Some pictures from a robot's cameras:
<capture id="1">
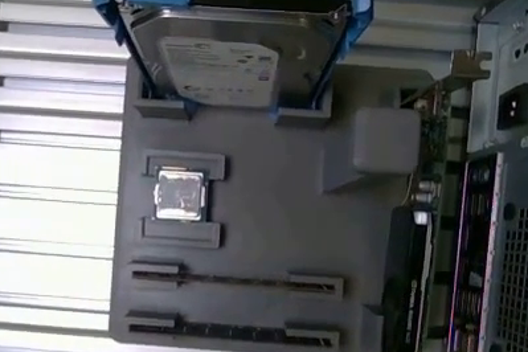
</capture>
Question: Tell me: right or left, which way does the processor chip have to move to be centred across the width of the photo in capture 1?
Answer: Right

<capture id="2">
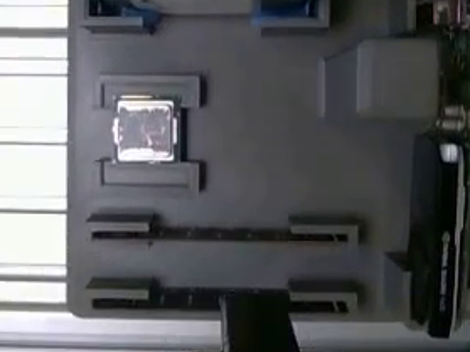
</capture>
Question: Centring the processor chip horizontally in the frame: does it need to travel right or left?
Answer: Right

